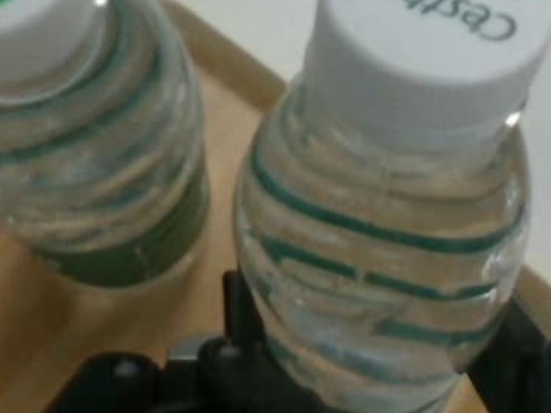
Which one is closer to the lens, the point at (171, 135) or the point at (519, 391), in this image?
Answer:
Closer: the point at (519, 391)
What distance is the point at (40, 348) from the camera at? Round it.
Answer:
I'd estimate 30 cm.
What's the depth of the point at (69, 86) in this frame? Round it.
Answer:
About 14 cm.
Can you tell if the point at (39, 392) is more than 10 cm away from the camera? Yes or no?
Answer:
yes
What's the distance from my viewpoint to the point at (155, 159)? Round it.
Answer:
Maybe 18 cm.
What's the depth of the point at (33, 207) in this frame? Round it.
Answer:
18 cm.
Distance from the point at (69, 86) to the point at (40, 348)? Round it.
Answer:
approx 17 cm
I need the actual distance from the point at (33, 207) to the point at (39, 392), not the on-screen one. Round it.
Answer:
Best guess: 13 cm.
